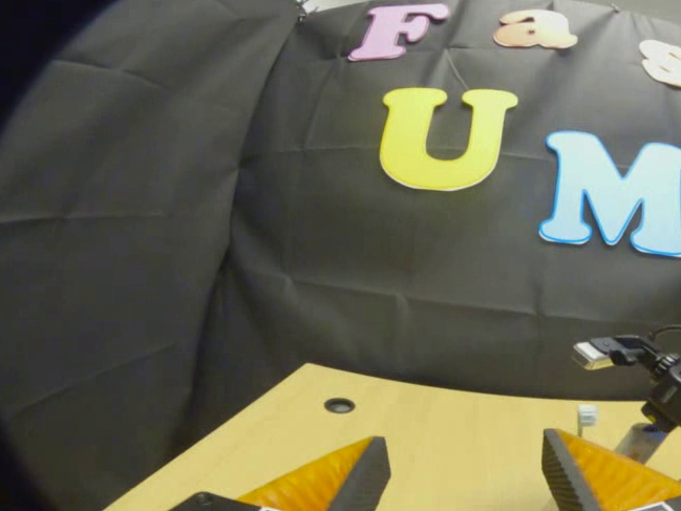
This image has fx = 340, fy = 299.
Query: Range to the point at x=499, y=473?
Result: 363 mm
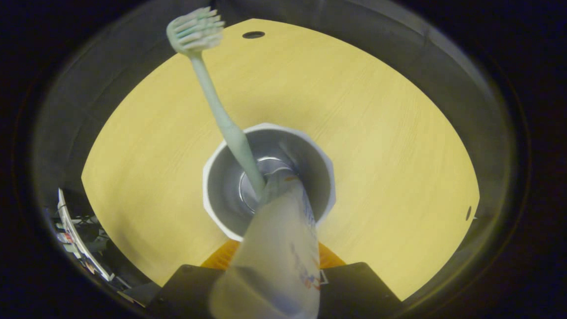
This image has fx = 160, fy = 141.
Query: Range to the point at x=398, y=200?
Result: 160 mm
